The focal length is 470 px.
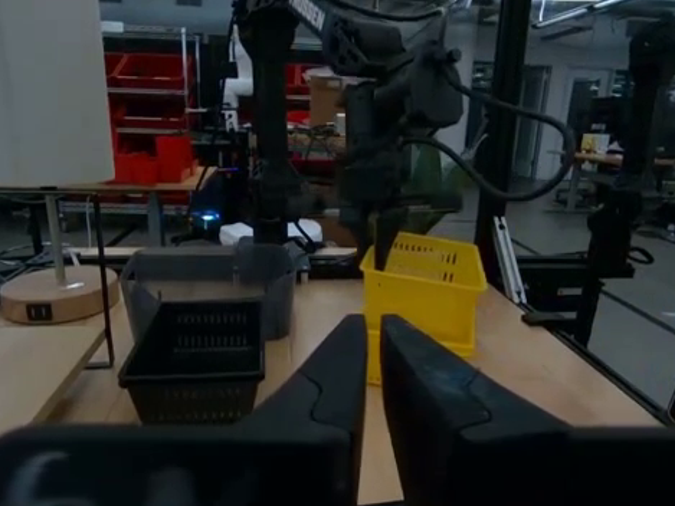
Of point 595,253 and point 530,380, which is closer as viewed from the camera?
point 530,380

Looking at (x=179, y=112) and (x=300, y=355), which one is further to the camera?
(x=179, y=112)

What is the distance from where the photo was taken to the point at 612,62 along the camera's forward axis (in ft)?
14.524

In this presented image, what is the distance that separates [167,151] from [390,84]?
1.907 m

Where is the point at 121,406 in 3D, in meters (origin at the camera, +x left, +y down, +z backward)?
(0.201, 0.143, -0.430)

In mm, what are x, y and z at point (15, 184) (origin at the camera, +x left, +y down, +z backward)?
(369, -78, -529)

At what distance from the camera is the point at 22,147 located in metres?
0.518

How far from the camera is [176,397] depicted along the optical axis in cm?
37.3

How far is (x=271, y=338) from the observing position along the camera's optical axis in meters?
0.565

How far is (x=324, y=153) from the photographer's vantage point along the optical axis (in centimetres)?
227.4

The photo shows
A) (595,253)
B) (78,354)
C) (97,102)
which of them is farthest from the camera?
(595,253)

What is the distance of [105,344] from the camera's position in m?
0.544

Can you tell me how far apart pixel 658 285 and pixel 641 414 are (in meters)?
3.190

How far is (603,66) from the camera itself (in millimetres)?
4438

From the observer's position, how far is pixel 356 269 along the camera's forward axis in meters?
0.769

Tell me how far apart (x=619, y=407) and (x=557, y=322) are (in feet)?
0.609

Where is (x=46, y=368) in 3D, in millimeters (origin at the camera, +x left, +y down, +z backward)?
(262, 104, -415)

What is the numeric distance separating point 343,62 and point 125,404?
1.301 feet

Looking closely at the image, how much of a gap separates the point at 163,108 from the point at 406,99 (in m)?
3.527

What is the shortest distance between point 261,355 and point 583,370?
356mm

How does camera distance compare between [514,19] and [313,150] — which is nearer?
[514,19]

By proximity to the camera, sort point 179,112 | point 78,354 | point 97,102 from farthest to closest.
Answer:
point 179,112
point 97,102
point 78,354

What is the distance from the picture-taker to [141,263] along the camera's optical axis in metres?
0.693
